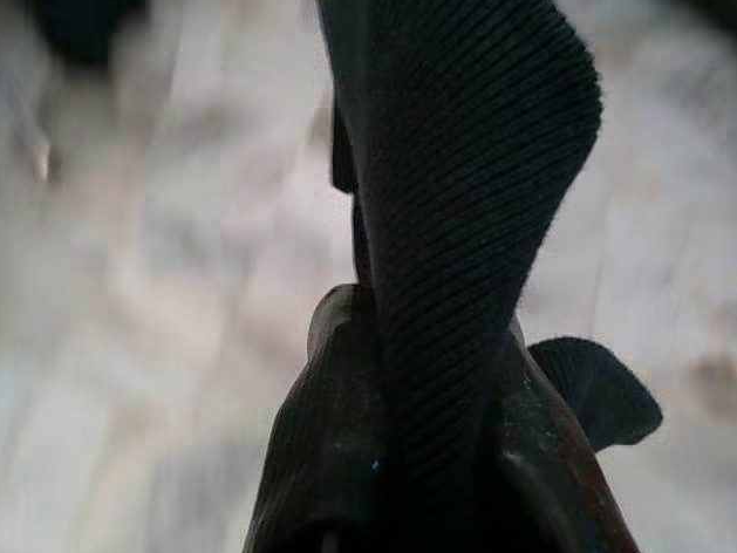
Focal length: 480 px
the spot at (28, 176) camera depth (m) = 0.95
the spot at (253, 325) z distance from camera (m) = 0.81
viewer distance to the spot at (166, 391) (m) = 0.77
